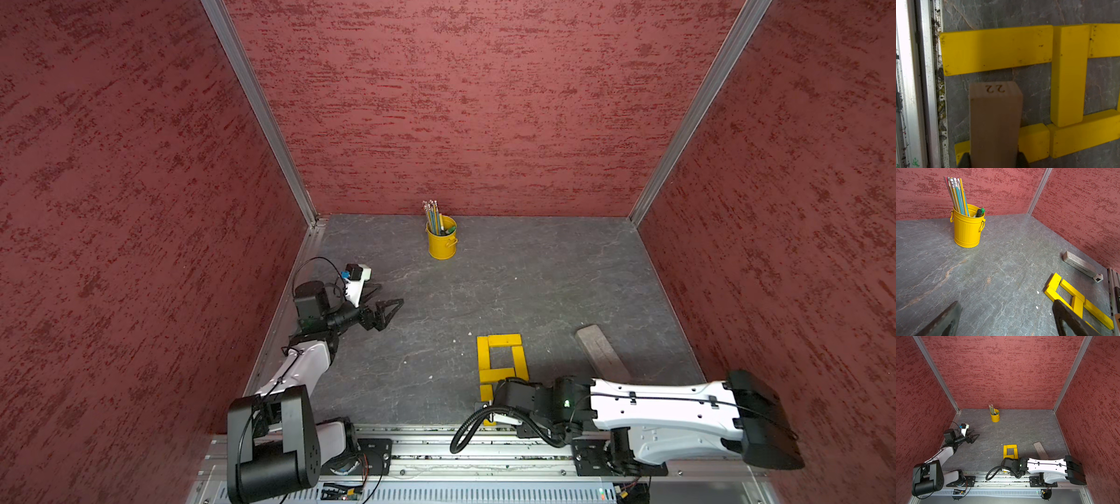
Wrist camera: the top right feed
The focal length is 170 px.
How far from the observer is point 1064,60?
0.154 m

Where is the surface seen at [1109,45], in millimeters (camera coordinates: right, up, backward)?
(95, 35, -168)

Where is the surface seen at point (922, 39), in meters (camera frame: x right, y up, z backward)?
(-0.068, 0.033, -0.123)

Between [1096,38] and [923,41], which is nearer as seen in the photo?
[923,41]

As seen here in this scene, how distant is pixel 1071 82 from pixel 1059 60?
2.5cm

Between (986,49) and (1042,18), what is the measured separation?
0.062 metres

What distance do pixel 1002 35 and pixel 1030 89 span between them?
0.207 feet

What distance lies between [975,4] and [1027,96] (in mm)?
93

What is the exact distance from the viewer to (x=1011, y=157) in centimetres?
9.3

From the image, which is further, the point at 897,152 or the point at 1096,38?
the point at 1096,38

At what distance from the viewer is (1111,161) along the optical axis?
252 millimetres

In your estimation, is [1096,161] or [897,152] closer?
[897,152]

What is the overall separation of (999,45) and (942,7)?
50 millimetres

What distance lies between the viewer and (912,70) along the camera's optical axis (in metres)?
0.123

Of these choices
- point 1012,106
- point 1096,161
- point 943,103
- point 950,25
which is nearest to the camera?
point 1012,106

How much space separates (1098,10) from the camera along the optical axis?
171 millimetres

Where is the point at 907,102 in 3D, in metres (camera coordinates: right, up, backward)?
(-0.081, -0.013, -0.129)

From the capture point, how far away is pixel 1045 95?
0.577 feet

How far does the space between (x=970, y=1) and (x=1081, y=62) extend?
0.366ft

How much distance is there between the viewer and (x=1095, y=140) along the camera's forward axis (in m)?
0.203

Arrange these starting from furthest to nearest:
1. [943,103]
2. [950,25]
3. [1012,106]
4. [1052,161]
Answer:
1. [1052,161]
2. [943,103]
3. [950,25]
4. [1012,106]

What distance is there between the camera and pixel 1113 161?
25.4 centimetres

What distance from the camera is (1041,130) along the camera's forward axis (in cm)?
17.2
